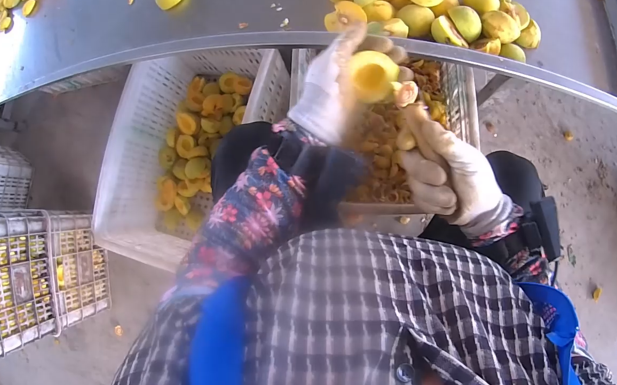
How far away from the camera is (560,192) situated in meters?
0.739

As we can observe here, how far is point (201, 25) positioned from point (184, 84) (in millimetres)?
451

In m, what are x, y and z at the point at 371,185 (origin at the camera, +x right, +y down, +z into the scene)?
(0.134, -0.016, 0.696)

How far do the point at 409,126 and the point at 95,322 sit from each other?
4.313 feet

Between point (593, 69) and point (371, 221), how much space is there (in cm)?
63.0

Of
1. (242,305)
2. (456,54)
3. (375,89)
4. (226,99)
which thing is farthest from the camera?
(226,99)

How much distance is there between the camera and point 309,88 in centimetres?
32.4

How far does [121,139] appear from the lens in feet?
2.326

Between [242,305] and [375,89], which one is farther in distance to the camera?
[375,89]

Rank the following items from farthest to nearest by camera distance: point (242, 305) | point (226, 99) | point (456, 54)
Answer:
point (226, 99), point (456, 54), point (242, 305)

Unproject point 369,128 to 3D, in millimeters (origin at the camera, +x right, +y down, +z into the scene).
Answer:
(127, -140, 690)

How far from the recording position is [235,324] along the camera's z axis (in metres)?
0.208

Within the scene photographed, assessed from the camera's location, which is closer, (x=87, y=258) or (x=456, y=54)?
(x=456, y=54)

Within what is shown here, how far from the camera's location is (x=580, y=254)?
0.719 meters

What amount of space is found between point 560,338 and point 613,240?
36.55 inches

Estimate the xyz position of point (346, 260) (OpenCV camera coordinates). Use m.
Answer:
(0.030, 0.053, 0.255)

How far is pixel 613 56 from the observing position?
39.4 centimetres

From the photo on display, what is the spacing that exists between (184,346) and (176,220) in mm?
787

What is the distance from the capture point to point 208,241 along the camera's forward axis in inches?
12.79

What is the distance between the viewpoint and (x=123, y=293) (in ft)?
3.375

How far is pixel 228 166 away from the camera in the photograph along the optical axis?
47.2 cm

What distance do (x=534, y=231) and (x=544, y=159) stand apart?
65.4 centimetres
